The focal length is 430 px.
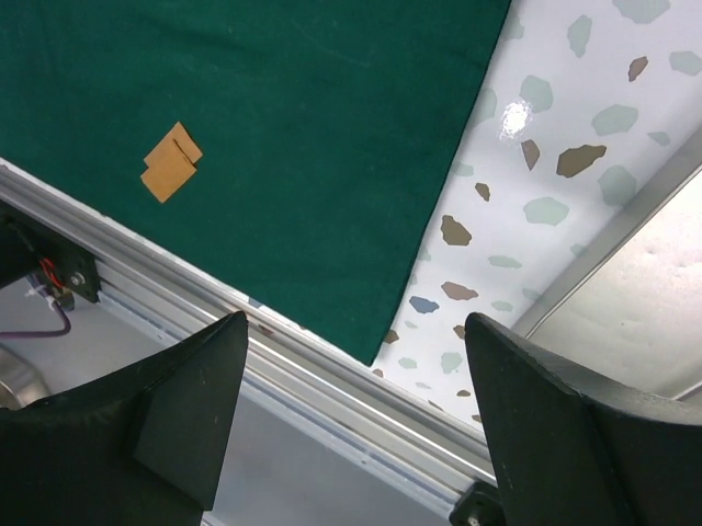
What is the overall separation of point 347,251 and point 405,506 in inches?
10.74

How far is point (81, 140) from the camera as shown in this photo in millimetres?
333

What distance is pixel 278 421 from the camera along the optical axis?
42.7cm

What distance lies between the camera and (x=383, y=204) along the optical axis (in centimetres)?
23.6

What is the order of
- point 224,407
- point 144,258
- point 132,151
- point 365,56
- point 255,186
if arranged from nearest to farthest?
point 224,407 < point 365,56 < point 255,186 < point 132,151 < point 144,258

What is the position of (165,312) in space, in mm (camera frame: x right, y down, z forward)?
(-191, 42, 422)

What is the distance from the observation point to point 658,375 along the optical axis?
219mm

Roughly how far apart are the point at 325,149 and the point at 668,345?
0.20m

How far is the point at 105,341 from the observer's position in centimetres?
52.4

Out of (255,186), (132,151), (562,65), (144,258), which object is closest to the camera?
(562,65)

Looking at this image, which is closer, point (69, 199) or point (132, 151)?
point (132, 151)

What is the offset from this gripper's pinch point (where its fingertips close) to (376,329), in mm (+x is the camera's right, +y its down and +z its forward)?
(13, 22, 141)

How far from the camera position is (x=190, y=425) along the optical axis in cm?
9.8

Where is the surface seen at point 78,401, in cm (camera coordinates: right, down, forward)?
(-4.8, 2.2, 7.2)

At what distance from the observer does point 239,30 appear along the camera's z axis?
221 millimetres

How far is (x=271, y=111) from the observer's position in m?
0.24

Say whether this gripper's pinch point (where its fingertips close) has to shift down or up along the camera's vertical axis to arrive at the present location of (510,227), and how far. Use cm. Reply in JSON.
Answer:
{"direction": "up", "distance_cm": 3.9}

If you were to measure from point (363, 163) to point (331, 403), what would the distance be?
0.733 ft

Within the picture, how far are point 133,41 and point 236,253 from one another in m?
0.15

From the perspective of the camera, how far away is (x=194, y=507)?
0.10 meters

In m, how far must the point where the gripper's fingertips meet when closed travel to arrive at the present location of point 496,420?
0.06

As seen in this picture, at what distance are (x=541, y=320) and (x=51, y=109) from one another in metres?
0.38

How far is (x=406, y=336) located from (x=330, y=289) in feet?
0.20

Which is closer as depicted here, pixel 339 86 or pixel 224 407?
pixel 224 407

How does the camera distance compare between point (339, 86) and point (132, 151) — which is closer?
point (339, 86)

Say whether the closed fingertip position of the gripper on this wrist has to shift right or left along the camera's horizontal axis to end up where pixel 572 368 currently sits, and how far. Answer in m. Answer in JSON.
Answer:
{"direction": "right", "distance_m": 0.048}

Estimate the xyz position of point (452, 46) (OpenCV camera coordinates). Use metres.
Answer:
(0.039, -0.093, 0.179)
